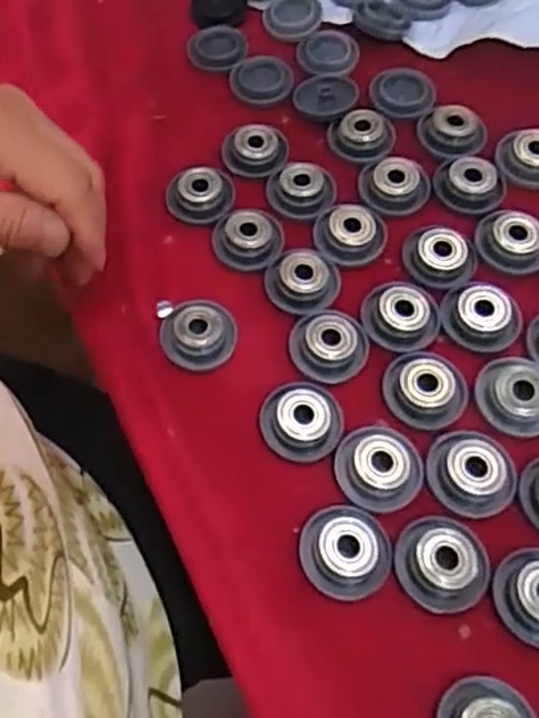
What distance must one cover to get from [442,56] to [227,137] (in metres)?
0.135

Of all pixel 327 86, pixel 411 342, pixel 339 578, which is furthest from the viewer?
pixel 327 86

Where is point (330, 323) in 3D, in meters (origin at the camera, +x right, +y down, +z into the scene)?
(0.025, -0.017, 0.343)

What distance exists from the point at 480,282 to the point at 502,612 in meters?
0.137

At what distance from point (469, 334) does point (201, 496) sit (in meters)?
0.134

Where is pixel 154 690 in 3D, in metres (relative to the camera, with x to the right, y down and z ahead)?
(-0.056, 0.154, 0.387)

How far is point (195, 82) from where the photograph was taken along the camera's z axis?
0.423 metres

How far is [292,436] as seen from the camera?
1.068ft

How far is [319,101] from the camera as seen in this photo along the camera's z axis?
0.407 metres

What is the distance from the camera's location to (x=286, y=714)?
0.302 meters

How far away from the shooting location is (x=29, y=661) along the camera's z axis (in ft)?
0.798

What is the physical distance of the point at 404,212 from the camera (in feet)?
1.253

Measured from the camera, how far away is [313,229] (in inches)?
14.81

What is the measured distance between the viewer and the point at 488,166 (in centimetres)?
38.3

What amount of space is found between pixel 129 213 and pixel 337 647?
0.215 m

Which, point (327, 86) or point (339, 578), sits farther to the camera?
point (327, 86)

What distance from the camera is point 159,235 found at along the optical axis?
1.233 ft

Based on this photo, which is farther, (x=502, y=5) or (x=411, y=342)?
(x=502, y=5)

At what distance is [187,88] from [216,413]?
0.196 meters

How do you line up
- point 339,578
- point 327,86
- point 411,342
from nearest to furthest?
1. point 339,578
2. point 411,342
3. point 327,86

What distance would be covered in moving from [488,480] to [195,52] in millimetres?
272

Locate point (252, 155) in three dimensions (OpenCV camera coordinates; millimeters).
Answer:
(-9, -103, 386)
